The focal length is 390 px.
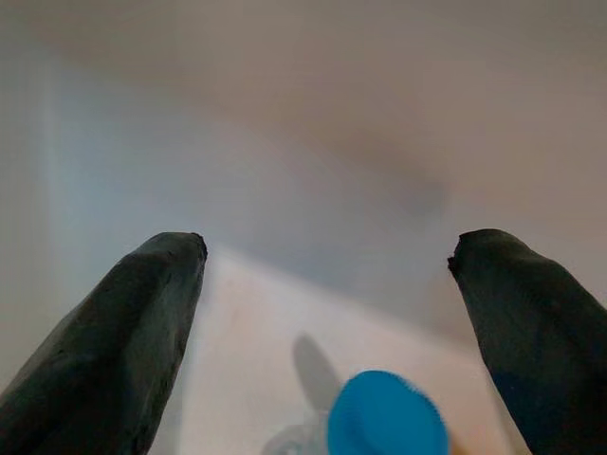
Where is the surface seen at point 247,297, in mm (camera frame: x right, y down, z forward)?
(-22, 28, 148)

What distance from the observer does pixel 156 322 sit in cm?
6.7

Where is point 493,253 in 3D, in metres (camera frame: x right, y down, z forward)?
(0.040, 0.006, 0.081)

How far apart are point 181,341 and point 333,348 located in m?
0.077

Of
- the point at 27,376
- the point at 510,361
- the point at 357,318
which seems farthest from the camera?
the point at 357,318

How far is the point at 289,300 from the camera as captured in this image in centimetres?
14.5

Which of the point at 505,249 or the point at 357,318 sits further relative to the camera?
the point at 357,318

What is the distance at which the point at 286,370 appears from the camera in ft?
0.520

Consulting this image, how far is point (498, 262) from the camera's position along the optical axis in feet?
0.261

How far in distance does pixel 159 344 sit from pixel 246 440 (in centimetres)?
13.5

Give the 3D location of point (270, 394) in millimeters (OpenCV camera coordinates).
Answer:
(-15, 74, 165)

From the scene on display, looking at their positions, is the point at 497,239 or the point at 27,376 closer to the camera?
the point at 27,376

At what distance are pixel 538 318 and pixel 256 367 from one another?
0.396 feet

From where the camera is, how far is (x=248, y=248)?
138 millimetres

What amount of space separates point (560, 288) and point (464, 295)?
3.0 centimetres

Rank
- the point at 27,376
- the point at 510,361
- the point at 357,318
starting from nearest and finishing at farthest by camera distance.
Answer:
the point at 27,376 < the point at 510,361 < the point at 357,318

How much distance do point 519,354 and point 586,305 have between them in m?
0.017

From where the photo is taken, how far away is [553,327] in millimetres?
64

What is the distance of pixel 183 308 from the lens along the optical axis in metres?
0.083

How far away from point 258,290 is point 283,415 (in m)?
0.064

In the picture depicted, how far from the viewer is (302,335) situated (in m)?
0.150

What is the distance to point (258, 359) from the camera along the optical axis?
160 mm
